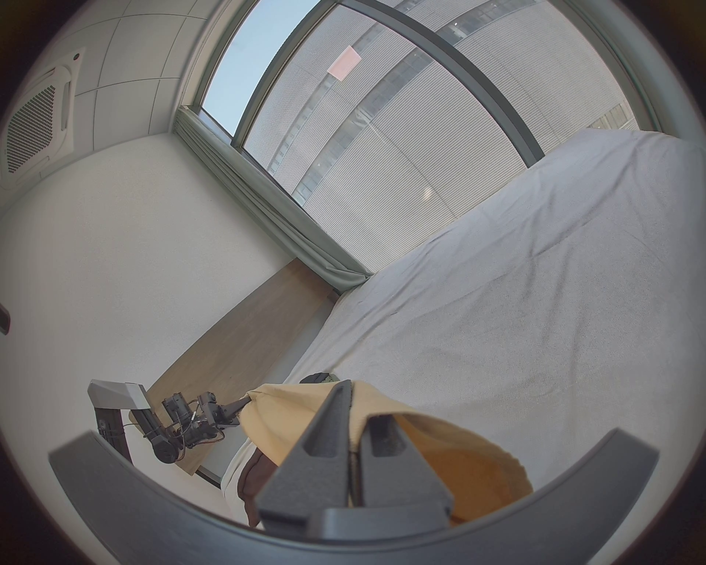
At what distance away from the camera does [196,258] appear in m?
1.012

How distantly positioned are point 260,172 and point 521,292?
163.6 centimetres

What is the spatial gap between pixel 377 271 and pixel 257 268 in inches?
34.70

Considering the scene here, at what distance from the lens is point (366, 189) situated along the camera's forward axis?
1192 millimetres

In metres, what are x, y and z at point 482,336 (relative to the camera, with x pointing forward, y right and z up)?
(0.321, 0.257, -0.105)

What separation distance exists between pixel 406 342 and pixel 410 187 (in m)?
0.984

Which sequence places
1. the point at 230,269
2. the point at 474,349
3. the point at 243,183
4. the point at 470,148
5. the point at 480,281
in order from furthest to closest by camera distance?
the point at 243,183
the point at 230,269
the point at 470,148
the point at 480,281
the point at 474,349

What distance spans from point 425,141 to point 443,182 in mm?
269

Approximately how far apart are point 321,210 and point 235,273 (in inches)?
29.82

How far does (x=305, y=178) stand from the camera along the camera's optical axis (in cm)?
128.2

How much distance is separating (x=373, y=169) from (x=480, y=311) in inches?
43.00

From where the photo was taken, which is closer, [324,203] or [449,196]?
[449,196]

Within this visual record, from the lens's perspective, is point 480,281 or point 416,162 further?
point 416,162

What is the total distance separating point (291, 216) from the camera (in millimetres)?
1289

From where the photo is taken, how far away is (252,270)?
4.090 ft

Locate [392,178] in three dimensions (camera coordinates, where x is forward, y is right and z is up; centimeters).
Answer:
(109.7, 25.9, 65.7)

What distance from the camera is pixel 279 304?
1.199 metres

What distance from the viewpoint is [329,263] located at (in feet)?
4.506

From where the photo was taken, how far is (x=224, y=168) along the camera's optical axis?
47.83 inches

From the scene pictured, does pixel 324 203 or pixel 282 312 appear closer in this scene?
pixel 282 312

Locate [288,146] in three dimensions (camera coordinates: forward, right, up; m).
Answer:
(1.195, -0.470, 1.015)

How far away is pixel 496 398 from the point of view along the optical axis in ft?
0.694

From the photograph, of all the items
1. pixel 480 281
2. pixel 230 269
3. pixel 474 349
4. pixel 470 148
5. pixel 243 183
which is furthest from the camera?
pixel 243 183
